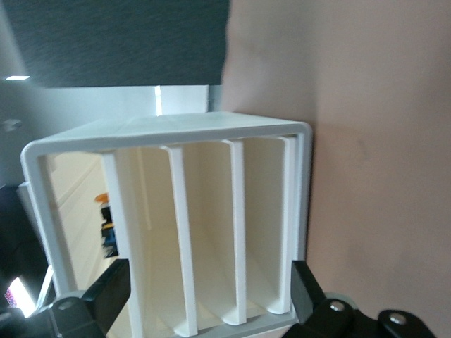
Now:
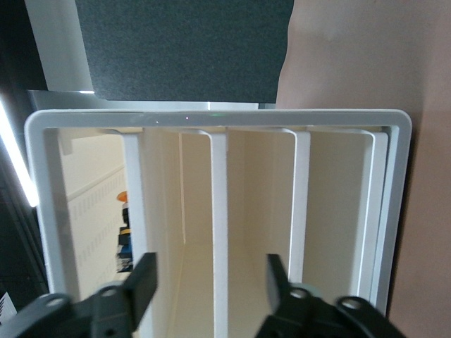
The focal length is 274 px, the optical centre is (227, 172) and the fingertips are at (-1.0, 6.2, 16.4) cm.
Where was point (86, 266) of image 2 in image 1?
[76, 252]
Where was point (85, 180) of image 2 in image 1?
[67, 186]
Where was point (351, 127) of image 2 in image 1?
[271, 135]
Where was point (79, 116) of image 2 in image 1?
[67, 144]
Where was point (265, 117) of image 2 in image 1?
[209, 134]
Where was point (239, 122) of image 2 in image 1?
[190, 139]
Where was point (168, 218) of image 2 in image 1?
[137, 209]
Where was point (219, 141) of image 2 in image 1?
[176, 153]
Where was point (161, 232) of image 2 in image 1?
[134, 222]
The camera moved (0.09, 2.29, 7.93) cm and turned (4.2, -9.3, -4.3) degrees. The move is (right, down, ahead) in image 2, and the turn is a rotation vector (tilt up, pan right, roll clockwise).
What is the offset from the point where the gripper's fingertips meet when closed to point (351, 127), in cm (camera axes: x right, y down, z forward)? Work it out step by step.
In image 1: (271, 135)
Lens distortion: small
Corrected for the turn = (271, 135) rotated by (-4.2, 9.3, 4.3) degrees = (320, 159)
Parallax in y = 159 − 127 = 32 px
Pixels from centre = 159 − 172 = -13 px
Depth = (focal length × move down − pixels from centre × move ahead) ÷ parallax = (274 × 2.29 − (-13) × 7.93) ÷ 32 = (627.46 − (-103.09)) ÷ 32 = 730.55 ÷ 32 = 22.8 cm
Right of the camera = (x − centre x) × depth ÷ focal length = (351 − 227) × 22.8 ÷ 274 = 10.3 cm
Down from the camera = (y − centre y) × depth ÷ focal length = (127 − 172) × 22.8 ÷ 274 = -3.7 cm
Offset = (right, down, depth) − fingertips = (10.3, -3.7, 22.8) − (-1.0, 6.2, 16.4) = (11.3, -9.9, 6.4) cm
Between the fingers? no
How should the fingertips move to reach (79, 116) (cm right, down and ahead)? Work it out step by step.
In image 1: (67, 144)
Lens distortion: small
Corrected for the turn = (67, 144) rotated by (-4.2, 9.3, 4.3) degrees = (124, 156)
Parallax in x = 124 − 79 = 45 px
Pixels from centre = 124 − 227 = -103 px
Depth = (focal length × move right − pixels from centre × move ahead) ÷ parallax = (274 × 0.09 − (-103) × 7.93) ÷ 45 = (24.66 − (-816.79)) ÷ 45 = 841.45 ÷ 45 = 18.7 cm
Right of the camera = (x − centre x) × depth ÷ focal length = (79 − 227) × 18.7 ÷ 274 = -10.1 cm
Down from the camera = (y − centre y) × depth ÷ focal length = (116 − 172) × 18.7 ÷ 274 = -3.8 cm
Offset = (right, down, depth) − fingertips = (-10.1, -3.8, 18.7) − (-1.0, 6.2, 16.4) = (-9.1, -10.0, 2.3) cm
Between the fingers? no
